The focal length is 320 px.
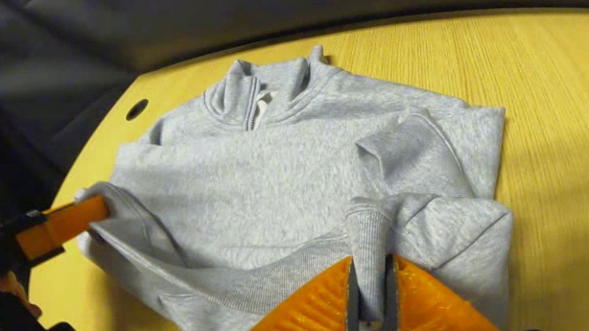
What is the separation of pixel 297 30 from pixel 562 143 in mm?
385

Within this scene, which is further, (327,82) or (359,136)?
(327,82)

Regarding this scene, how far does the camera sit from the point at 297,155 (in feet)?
0.862

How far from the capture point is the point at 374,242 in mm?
136

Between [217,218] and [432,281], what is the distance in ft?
0.638

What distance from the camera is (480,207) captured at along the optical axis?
0.466 feet

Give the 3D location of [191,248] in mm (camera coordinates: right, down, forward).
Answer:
(-94, 82, 255)

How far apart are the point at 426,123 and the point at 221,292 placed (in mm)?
206

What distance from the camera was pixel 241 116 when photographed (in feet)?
1.131

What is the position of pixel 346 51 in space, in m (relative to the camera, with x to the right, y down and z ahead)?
(0.062, -0.164, 0.361)

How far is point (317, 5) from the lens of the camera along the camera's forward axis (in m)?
0.365

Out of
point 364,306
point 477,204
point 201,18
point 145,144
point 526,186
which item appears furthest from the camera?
point 201,18

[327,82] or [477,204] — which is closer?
[477,204]

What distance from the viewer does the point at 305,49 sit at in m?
0.401

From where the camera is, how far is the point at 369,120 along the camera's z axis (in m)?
0.253

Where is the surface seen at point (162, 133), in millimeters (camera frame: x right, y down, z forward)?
(-176, -41, 378)

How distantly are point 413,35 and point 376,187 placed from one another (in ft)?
0.831

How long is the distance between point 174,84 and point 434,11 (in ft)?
1.443

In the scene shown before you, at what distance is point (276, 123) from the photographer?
0.299 metres

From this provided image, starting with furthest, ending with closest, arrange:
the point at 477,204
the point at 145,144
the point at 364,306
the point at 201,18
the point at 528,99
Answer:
the point at 201,18 → the point at 145,144 → the point at 528,99 → the point at 477,204 → the point at 364,306

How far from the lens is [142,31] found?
0.462m

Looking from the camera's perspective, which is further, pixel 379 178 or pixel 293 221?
pixel 293 221

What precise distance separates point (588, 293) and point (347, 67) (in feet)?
1.137
